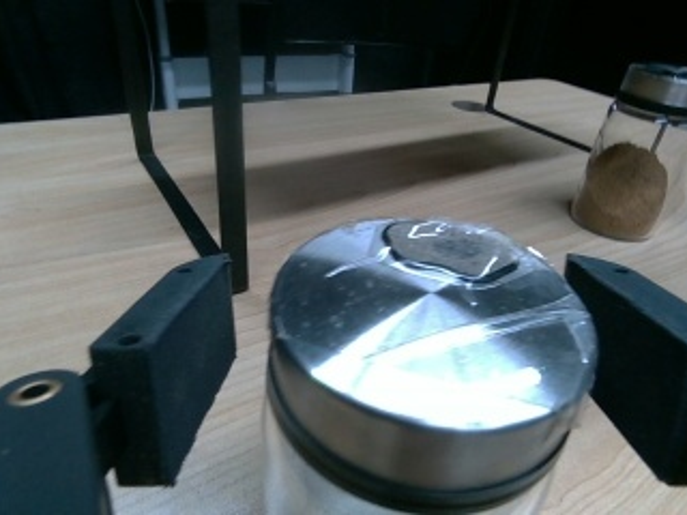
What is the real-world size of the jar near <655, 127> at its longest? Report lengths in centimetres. My estimate is 9.5cm.
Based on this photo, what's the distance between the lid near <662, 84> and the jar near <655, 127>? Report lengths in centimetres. Straight line: 2.2cm.
